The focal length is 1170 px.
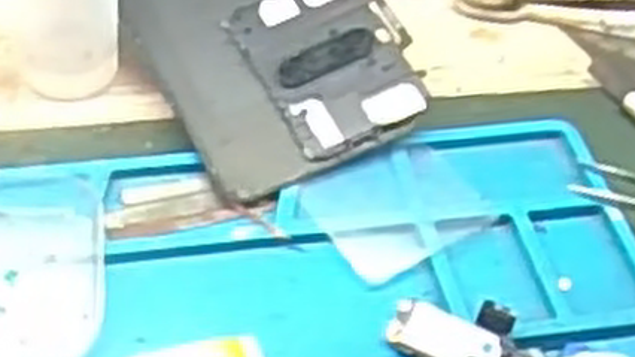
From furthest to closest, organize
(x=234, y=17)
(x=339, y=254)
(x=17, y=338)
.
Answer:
(x=234, y=17) → (x=339, y=254) → (x=17, y=338)

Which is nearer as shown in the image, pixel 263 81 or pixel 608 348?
pixel 608 348

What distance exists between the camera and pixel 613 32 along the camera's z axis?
47.3cm

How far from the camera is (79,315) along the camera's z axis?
0.345 metres

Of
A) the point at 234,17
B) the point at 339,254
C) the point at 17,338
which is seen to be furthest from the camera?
the point at 234,17

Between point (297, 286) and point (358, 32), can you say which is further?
point (358, 32)

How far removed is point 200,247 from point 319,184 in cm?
4.8

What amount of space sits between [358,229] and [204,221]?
0.163 ft

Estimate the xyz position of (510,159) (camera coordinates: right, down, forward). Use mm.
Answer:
(66, -7, 409)

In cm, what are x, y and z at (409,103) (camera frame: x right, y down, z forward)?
(3.1, -2.6, 40.3)

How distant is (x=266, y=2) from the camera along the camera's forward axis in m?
0.418

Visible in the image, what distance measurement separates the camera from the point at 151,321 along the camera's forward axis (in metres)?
0.349

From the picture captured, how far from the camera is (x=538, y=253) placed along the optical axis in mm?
385

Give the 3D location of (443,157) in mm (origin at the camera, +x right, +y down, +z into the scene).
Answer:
(43, -7, 404)

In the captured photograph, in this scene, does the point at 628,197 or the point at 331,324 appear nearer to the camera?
the point at 331,324

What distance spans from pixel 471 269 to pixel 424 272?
0.016 m

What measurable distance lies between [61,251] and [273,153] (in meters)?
0.079

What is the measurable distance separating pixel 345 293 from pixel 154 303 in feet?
0.194

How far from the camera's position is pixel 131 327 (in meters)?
0.345

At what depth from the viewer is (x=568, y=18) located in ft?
1.569

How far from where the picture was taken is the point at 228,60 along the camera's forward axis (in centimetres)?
40.4

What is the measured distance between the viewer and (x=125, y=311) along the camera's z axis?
349mm

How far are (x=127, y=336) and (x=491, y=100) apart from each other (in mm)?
172
